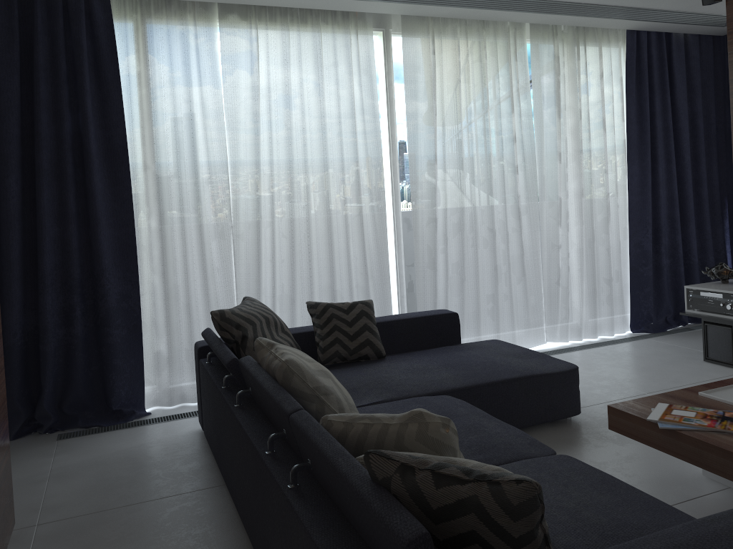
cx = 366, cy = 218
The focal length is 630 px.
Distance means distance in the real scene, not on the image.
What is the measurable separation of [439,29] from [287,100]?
1293 mm

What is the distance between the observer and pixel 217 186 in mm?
4125

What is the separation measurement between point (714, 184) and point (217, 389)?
16.0 feet

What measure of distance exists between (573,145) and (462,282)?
1.51m

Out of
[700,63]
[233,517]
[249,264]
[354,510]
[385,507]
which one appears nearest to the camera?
[385,507]

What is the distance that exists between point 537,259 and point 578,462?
9.69ft

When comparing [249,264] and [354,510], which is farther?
[249,264]

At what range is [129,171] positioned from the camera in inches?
152

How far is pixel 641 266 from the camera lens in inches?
211

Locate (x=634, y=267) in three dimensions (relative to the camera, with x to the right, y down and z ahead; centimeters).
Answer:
(227, 42, 536)

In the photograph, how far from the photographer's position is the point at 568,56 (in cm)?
514

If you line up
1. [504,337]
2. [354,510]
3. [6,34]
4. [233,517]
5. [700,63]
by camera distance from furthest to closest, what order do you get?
[700,63]
[504,337]
[6,34]
[233,517]
[354,510]

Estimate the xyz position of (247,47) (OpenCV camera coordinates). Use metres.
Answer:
(-0.79, -1.14, 4.21)

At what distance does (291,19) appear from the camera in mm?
4328

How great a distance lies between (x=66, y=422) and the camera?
12.2ft

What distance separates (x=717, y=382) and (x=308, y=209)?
260 centimetres

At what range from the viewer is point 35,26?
11.9 ft

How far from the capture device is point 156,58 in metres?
3.99

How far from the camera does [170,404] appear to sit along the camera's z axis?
13.1ft

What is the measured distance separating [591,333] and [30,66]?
4.48m

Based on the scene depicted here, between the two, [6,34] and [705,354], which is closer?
[6,34]

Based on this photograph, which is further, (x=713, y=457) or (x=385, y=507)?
(x=713, y=457)

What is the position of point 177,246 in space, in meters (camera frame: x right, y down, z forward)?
(-1.21, 0.18, 4.04)
